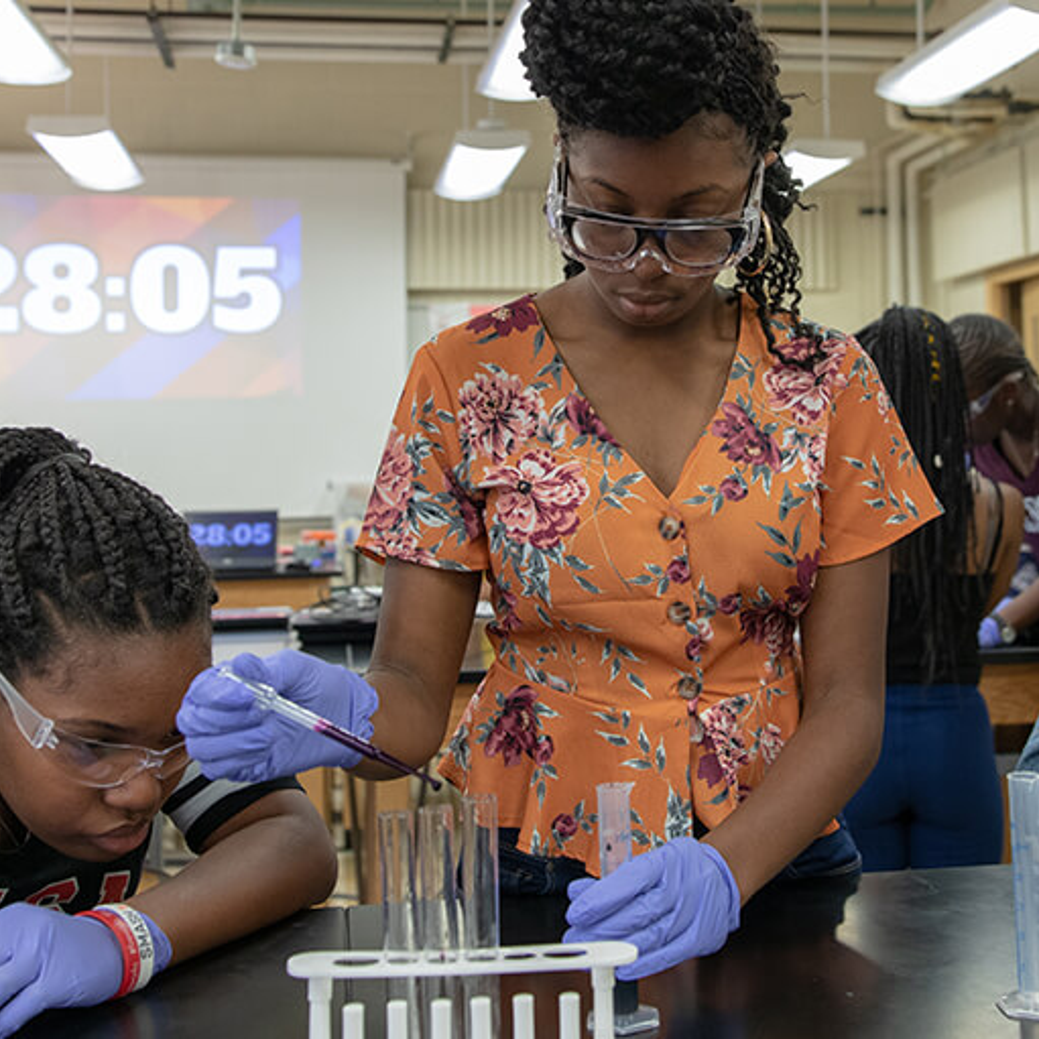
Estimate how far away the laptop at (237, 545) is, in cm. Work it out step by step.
Edges: (190, 534), (277, 534)
True span ≈ 30.5 cm
Span in the image = 277 - 190 = 87 px
Focal length ≈ 1430 px
Distance from the camera = focal length · true span / span in the image = 1430 · 30.5 / 87 = 501.3 cm
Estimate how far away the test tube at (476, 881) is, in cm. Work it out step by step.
Edges: (479, 794), (478, 949)
True span ≈ 8.3 cm
Span in the image = √((479 - 478)² + (949 - 794)²) = 155 px
Distance from the camera = focal length · true span / span in the image = 1430 · 8.3 / 155 = 76.6 cm
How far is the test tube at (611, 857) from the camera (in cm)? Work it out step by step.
Edges: (614, 782), (638, 1038)
True span ≈ 14.8 cm
Span in the image = √((638 - 614)² + (1038 - 782)²) = 257 px
Distance from the camera = focal length · true span / span in the image = 1430 · 14.8 / 257 = 82.4 cm
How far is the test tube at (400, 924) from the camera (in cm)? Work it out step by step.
Edges: (394, 809), (409, 1038)
True span ≈ 12.3 cm
Span in the image = √((409 - 394)² + (1038 - 809)²) = 229 px
Distance from the camera = focal length · true span / span in the image = 1430 · 12.3 / 229 = 76.8 cm
